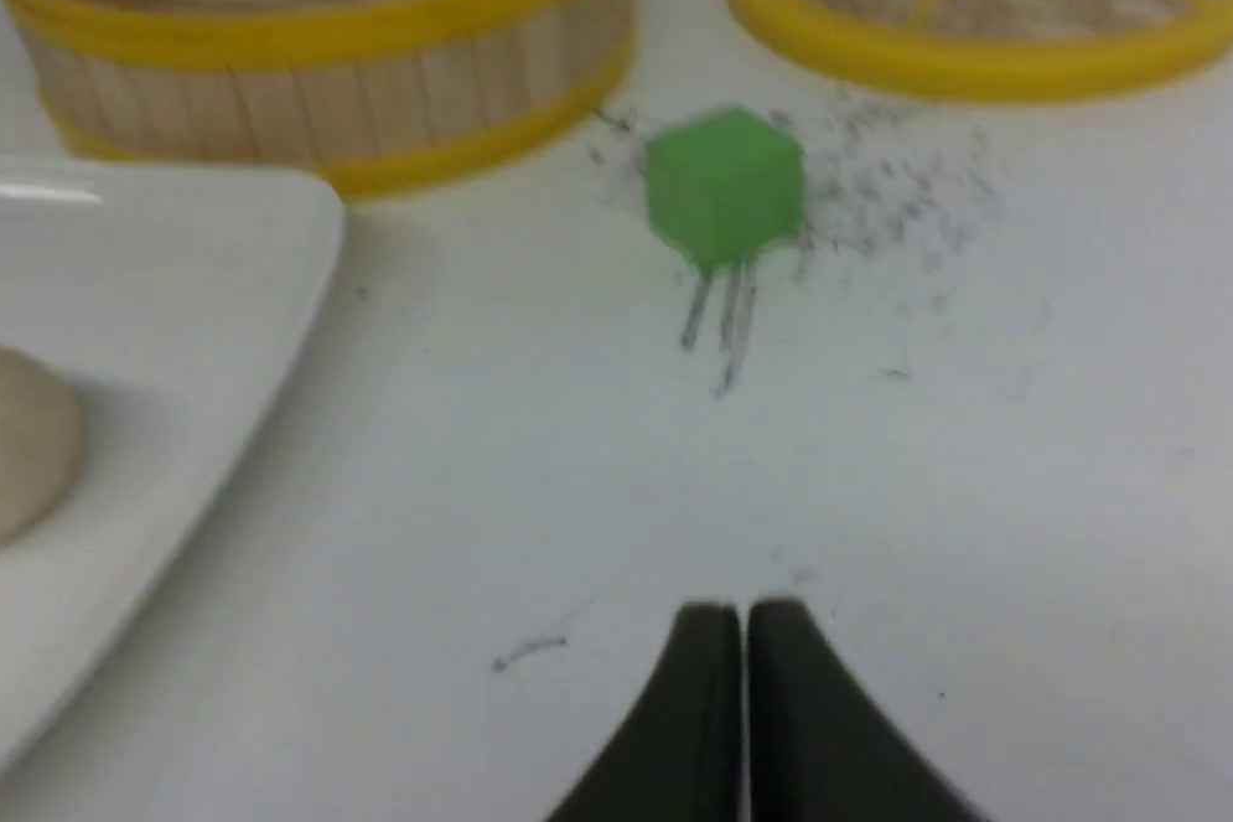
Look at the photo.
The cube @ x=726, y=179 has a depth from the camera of 0.313 m.
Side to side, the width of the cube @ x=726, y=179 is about 0.049 m.
